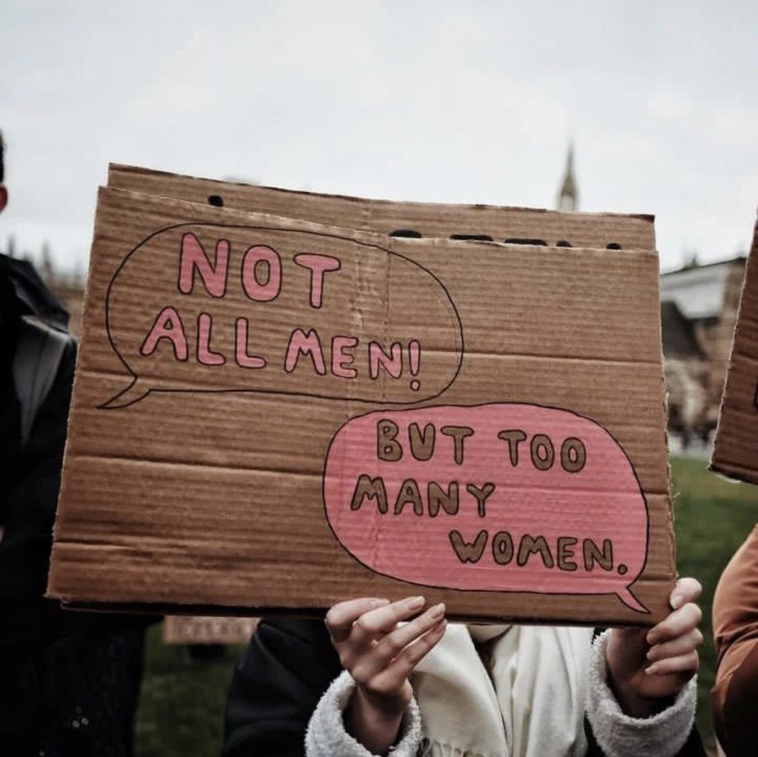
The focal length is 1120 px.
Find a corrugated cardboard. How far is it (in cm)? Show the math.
Location: (349, 419)
Endpoints: (76, 401), (662, 434)
Size in the image = √((662 - 76)² + (434 - 401)²) = 587 px
Actual size ≈ 45.0 cm
Distance from the camera = focal length × actual size / size in the image = 1120 × 45.0 / 587 = 85.9 cm
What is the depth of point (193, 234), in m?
0.868
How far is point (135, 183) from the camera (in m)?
0.877
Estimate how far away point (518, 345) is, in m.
0.880
